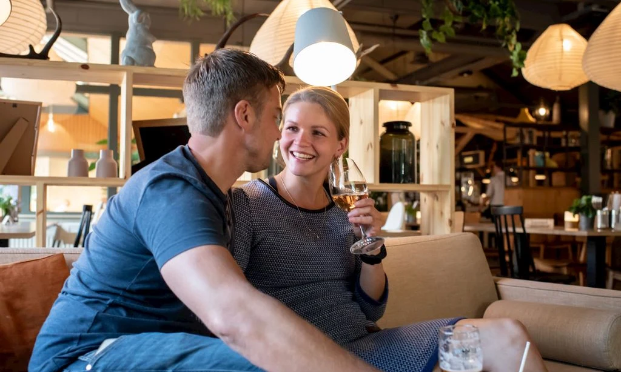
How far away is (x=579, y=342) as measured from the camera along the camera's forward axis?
2043 millimetres

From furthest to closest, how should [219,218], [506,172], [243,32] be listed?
1. [506,172]
2. [243,32]
3. [219,218]

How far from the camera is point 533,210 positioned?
33.7 feet

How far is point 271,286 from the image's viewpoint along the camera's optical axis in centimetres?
179

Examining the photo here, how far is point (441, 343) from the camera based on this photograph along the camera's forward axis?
106cm

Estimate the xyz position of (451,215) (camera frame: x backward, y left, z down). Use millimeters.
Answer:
(-3236, -777, 162)

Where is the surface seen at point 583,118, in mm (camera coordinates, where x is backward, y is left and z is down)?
(-8289, -3847, -954)

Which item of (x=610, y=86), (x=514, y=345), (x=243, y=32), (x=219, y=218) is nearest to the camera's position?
(x=219, y=218)

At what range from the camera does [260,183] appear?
196 centimetres

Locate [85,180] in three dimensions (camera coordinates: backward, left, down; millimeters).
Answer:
(-2721, 1041, -24)

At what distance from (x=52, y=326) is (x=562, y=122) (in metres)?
12.0

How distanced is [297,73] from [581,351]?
150 cm

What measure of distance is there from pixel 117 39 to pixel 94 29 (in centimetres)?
31

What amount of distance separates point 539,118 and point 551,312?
10.1 metres

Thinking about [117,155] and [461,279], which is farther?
[117,155]

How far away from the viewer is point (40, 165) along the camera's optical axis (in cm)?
874

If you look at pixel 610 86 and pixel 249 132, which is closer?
pixel 249 132

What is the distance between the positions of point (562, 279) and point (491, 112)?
9.60 metres

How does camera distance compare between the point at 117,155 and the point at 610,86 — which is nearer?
the point at 610,86

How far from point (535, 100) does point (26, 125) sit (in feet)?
39.7

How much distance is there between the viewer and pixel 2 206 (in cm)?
622

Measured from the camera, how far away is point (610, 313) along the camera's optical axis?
206 cm

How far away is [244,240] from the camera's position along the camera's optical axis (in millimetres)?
1730
